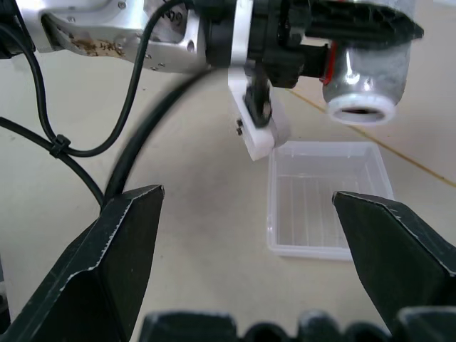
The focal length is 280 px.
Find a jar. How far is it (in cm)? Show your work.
Position in the image: (365, 77)
Endpoints: (366, 48), (366, 125)
Size in the image = 125 − 48 = 77 px
Real size ≈ 4.5 cm
Depth = focal length × real size ÷ size in the image = 280 × 4.5 ÷ 77 = 16.4 cm
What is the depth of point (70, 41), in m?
0.20
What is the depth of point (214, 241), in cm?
25.4
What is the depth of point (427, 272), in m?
0.06
